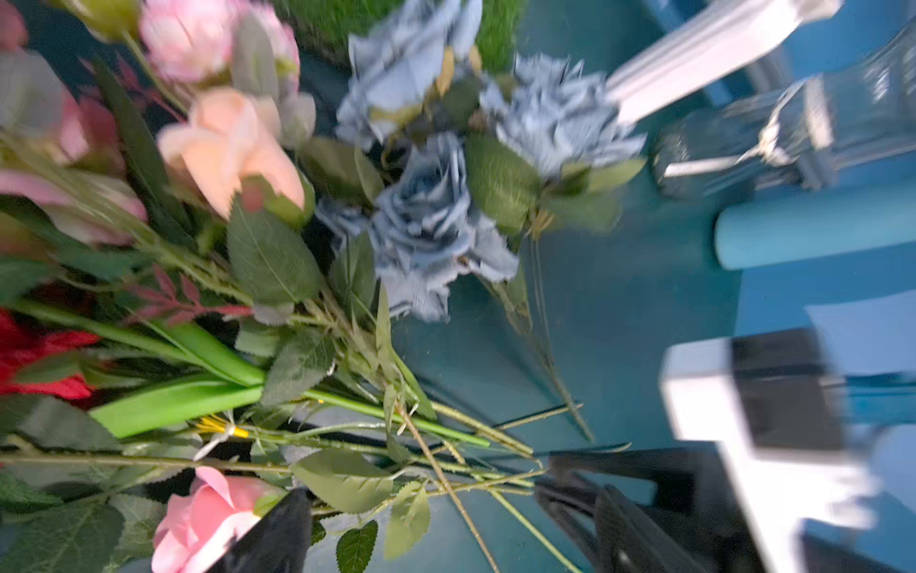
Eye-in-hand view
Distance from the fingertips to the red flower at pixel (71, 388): 171 mm.
